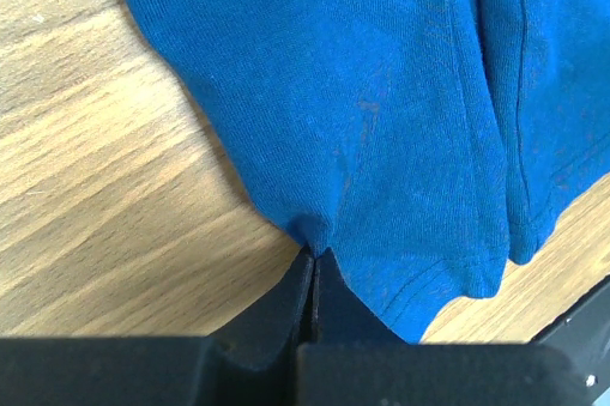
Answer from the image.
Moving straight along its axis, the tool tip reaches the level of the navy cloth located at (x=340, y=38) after three centimetres.
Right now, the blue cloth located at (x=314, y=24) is seven centimetres from the gripper tips.
